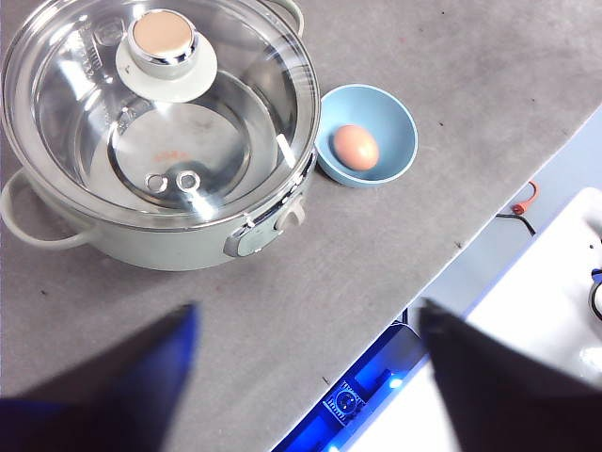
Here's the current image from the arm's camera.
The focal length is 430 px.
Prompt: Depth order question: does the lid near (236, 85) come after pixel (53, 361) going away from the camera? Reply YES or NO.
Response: YES

